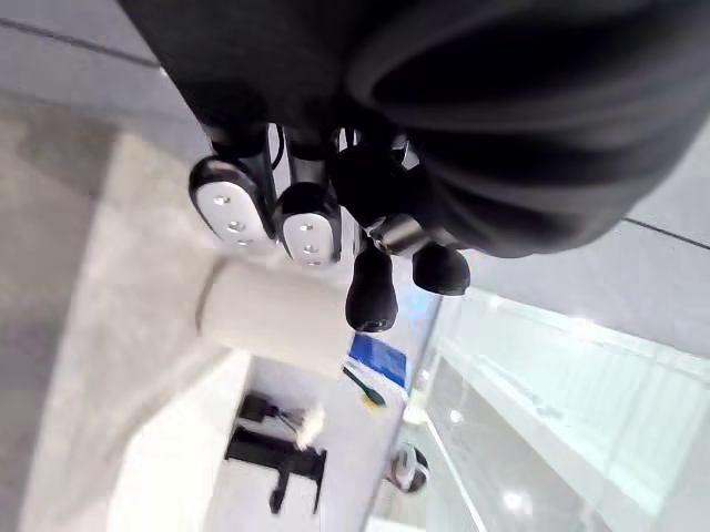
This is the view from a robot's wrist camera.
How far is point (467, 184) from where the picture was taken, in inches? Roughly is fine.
2 in.
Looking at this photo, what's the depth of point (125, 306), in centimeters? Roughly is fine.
Depth: 16 cm.
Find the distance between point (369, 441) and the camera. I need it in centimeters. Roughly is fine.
I'd say 63 cm.
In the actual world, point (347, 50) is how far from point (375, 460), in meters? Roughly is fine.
About 0.70 m apart.
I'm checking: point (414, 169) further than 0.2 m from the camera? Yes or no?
No
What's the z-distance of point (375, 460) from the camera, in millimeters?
Around 633 mm.
